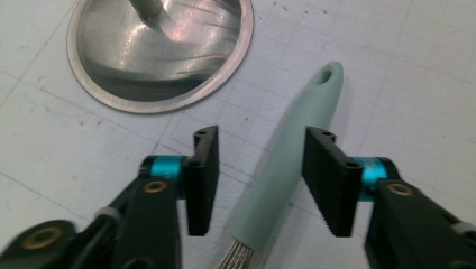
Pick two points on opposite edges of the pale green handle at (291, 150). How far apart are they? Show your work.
True size ≈ 13.2 cm
Edges: (243, 243), (338, 63)
Apparent size = √((338 − 243)² + (243 − 63)²) = 204 px
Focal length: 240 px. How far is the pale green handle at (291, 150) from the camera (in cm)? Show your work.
Distance from the camera = focal length × true size / apparent size = 240 × 13.2 / 204 = 15.5 cm
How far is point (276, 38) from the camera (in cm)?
18.2
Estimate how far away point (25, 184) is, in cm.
16.3
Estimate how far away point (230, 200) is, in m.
0.152
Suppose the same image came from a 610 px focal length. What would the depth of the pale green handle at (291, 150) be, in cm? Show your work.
Distance from the camera = focal length × true size / apparent size = 610 × 13.2 / 204 = 39.5 cm
